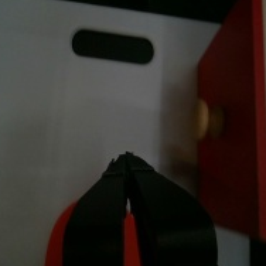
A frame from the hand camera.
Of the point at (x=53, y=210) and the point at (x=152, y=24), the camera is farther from the point at (x=152, y=24).
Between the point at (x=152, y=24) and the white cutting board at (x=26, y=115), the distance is 0.15 meters.
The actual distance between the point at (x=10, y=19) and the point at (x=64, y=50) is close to 0.06 meters.
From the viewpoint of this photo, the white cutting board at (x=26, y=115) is 0.21 meters away.
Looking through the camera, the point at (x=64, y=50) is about 0.23 meters away.
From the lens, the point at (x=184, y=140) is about 0.23 meters away.
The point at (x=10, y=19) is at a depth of 0.22 meters.
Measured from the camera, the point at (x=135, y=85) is 0.23 meters away.
